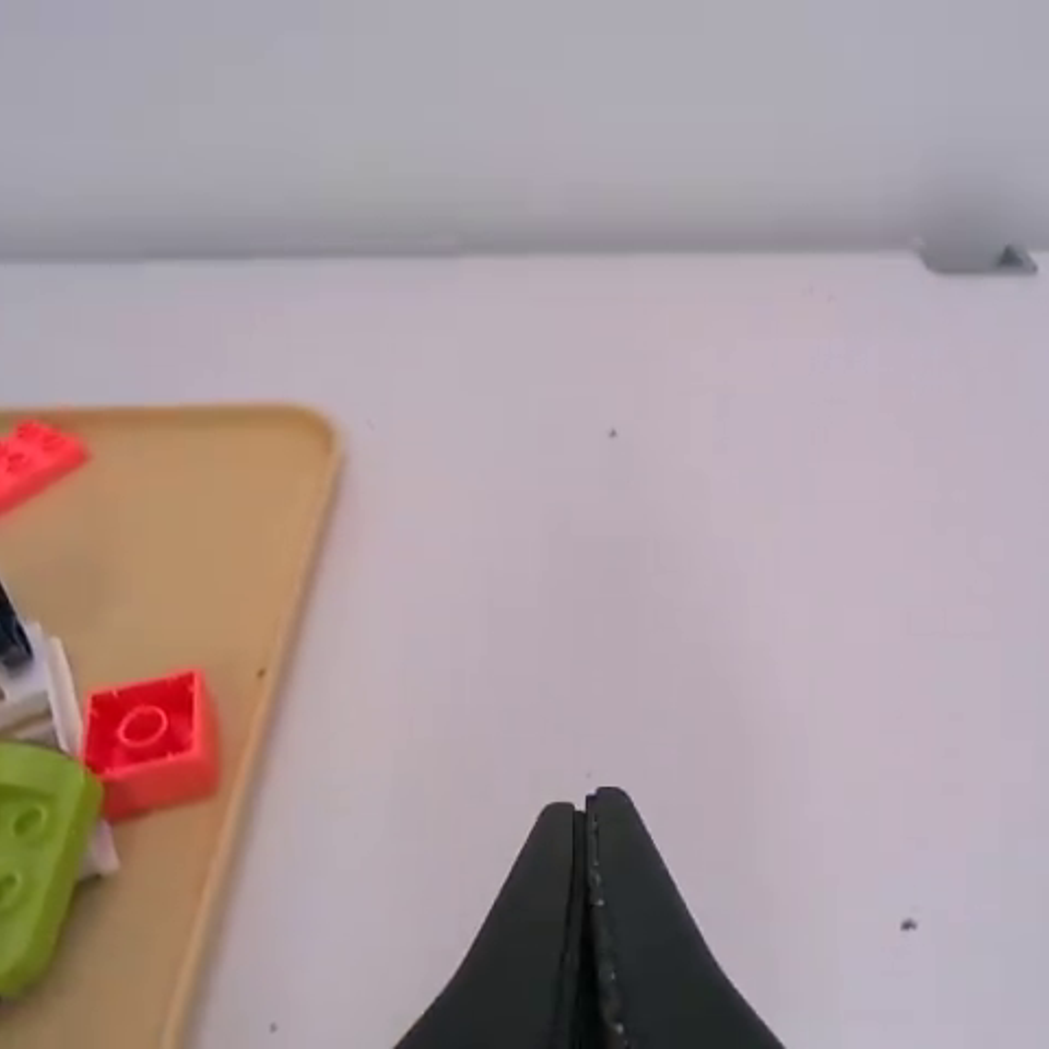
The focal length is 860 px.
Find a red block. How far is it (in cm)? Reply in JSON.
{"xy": [149, 733], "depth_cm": 24.5}
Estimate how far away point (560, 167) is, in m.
0.500
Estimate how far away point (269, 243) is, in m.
0.524
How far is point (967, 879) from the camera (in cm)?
23.6
